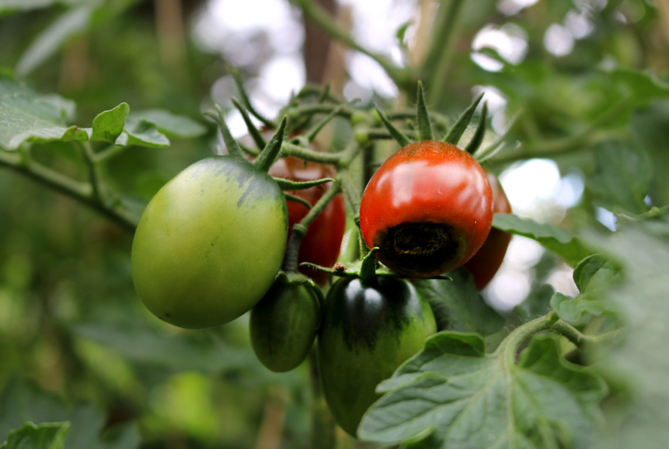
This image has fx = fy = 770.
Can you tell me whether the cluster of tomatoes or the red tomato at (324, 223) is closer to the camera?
cluster of tomatoes
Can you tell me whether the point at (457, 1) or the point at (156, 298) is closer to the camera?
point at (156, 298)
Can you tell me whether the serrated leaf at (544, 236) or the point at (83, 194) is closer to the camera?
serrated leaf at (544, 236)
